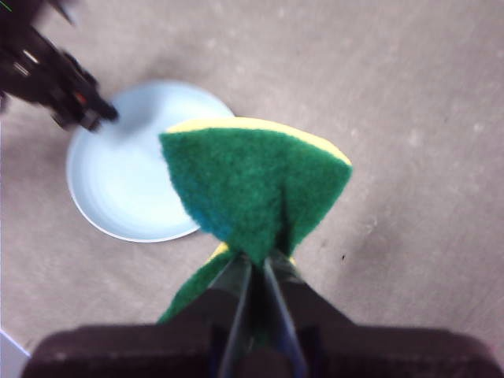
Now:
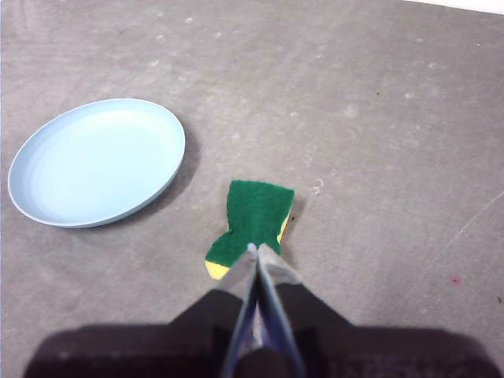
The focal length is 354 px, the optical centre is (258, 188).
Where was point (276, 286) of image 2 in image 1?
on the gripper
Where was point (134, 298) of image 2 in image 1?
hidden
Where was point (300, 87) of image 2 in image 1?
[364, 98]
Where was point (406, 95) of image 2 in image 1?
[475, 127]
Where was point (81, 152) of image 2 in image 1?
[138, 149]
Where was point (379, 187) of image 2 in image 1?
[433, 235]
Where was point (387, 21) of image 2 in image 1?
[469, 23]
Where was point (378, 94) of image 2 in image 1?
[446, 120]
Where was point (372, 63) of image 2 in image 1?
[445, 78]
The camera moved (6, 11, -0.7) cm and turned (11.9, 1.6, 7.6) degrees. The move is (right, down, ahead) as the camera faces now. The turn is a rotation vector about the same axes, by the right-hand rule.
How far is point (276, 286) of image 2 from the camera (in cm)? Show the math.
Match in image 1: it moves with the camera, so can't triangulate
Depth: about 9.7 cm
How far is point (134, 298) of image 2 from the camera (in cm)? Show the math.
Match in image 1: hidden, so can't triangulate
Depth: about 33.2 cm
